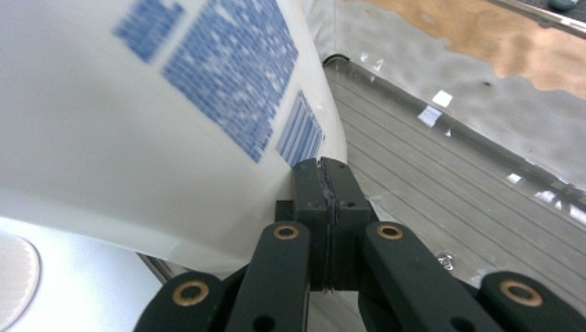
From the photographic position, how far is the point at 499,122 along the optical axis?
156 mm

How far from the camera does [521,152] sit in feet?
0.52

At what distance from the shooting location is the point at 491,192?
0.514ft

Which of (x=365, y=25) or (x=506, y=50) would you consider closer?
(x=506, y=50)

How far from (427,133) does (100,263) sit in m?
0.21

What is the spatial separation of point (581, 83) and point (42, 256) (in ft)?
0.93

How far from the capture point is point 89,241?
0.592 ft

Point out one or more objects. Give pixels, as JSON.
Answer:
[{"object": "bottle", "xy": [138, 125]}]

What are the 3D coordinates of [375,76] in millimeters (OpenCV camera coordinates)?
(54, -57, 194)

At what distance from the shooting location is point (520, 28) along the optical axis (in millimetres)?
114

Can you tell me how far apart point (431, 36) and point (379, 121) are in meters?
0.05

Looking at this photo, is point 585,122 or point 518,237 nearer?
point 585,122

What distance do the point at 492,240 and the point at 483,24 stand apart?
101 millimetres

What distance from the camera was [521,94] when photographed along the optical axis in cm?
13.6

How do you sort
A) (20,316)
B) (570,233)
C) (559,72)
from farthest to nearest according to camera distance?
1. (20,316)
2. (570,233)
3. (559,72)

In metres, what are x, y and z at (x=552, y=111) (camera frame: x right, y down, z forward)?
(0.115, -0.024, 0.132)

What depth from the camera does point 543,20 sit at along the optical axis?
108 millimetres

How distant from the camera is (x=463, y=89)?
0.16 m
